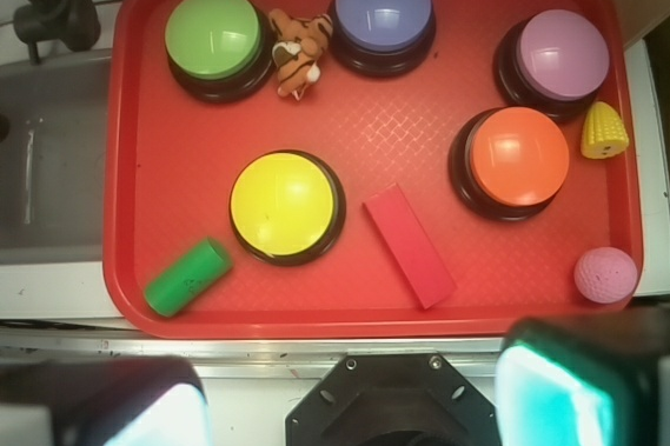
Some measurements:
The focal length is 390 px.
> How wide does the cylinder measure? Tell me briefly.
Edge to edge, the cylinder spans 3.0 cm.
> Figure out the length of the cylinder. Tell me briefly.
The true length of the cylinder, not its pixel size, is 6.6 cm.
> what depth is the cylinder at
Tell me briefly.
Looking through the camera, the cylinder is about 27.5 cm away.
